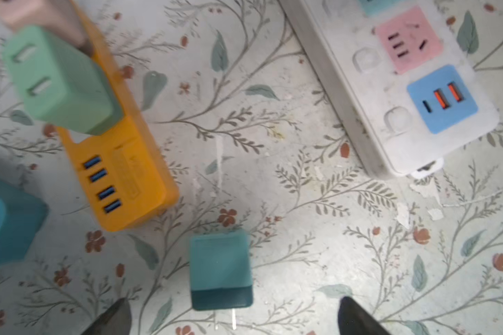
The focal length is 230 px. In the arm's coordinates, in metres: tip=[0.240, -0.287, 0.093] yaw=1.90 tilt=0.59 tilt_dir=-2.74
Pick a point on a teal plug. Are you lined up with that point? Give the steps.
Teal plug: at (220, 265)
Going straight down, the gripper lands at: (236, 274)
Error right in the image: about -0.011 m
Error up in the image: about 0.006 m
Image right, in the arm's axes = (cos(yaw), sin(yaw)) = (cos(1.90), sin(1.90)) = (-0.323, 0.946)
Image up, in the arm's axes = (-sin(yaw), cos(yaw)) = (-0.946, -0.323)
Move = error right * image right + error up * image up = -0.011 * (-0.323, 0.946) + 0.006 * (-0.946, -0.323) = (-0.002, -0.012) m
Target = tip + move = (0.240, -0.287) + (-0.002, -0.012) = (0.238, -0.299) m
Length of the move = sqrt((-0.002)^2 + (-0.012)^2) = 0.012 m
Lined up (within 0.02 m)? 0.012 < 0.02, so yes
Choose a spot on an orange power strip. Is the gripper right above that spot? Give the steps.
Orange power strip: at (132, 158)
Going straight down, the gripper lands at: (236, 274)
Error right in the image: about -0.068 m
Error up in the image: about 0.071 m
Image right, in the arm's axes = (cos(yaw), sin(yaw)) = (cos(1.90), sin(1.90)) = (-0.323, 0.946)
Image up, in the arm's axes = (-sin(yaw), cos(yaw)) = (-0.946, -0.323)
Move = error right * image right + error up * image up = -0.068 * (-0.323, 0.946) + 0.071 * (-0.946, -0.323) = (-0.045, -0.087) m
Target = tip + move = (0.240, -0.287) + (-0.045, -0.087) = (0.195, -0.374) m
Length of the move = sqrt((-0.045)^2 + (-0.087)^2) = 0.098 m
Lined up (within 0.02 m)? 0.098 >= 0.02, so no
